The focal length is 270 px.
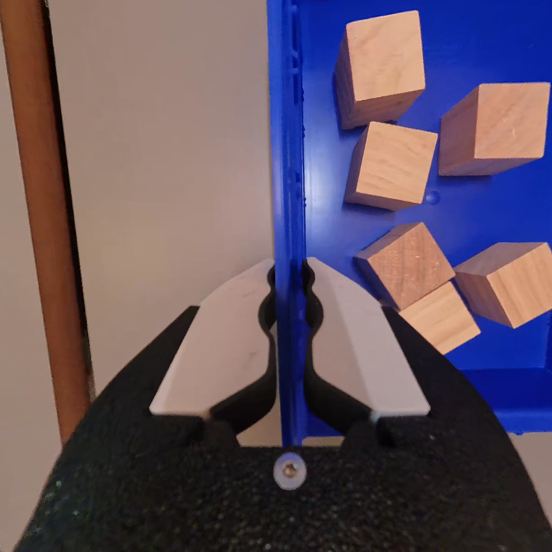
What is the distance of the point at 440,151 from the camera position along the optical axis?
182 mm

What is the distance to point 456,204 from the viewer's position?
0.19 meters

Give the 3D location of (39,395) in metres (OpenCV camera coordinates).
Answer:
(-0.170, 0.087, 0.208)

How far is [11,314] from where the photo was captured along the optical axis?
0.659 ft

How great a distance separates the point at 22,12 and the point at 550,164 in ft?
1.19

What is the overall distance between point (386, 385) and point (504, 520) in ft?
0.10

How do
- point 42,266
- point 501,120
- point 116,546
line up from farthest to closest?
point 42,266
point 501,120
point 116,546

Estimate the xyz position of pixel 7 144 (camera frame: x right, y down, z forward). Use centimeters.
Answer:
(-16.8, -8.3, 18.6)

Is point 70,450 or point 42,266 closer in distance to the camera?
point 70,450

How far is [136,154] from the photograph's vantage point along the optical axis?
0.20 meters

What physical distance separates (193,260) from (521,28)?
270 millimetres

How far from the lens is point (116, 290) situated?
0.707ft

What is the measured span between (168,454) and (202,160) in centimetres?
18.9

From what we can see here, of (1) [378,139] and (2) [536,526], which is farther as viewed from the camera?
(1) [378,139]

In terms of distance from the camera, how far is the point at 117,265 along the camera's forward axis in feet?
0.70

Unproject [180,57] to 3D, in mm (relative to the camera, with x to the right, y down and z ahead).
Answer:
(-63, -147, 193)

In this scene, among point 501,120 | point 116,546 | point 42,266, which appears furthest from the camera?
point 42,266

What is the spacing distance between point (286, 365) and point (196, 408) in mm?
51

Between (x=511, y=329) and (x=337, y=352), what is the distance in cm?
20.1

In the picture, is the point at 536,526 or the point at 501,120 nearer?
the point at 536,526

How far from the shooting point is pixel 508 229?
0.613 feet

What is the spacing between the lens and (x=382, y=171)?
0.15m

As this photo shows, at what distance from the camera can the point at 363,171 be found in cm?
15.3
